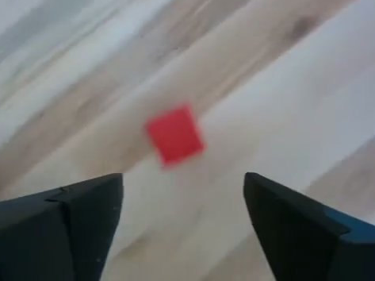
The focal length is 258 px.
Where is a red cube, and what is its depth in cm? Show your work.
Position in the image: (174, 134)
Edge pixels: (154, 146), (197, 125)
Apparent size = sqrt((197 - 154)**2 + (146 - 125)**2) = 48 px
Actual size ~ 3.0 cm
Distance from the camera = focal length * actual size / apparent size = 258 * 3.0 / 48 = 16.1 cm
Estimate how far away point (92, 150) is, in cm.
18.4
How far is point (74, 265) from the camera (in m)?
0.062
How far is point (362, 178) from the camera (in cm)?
19.0
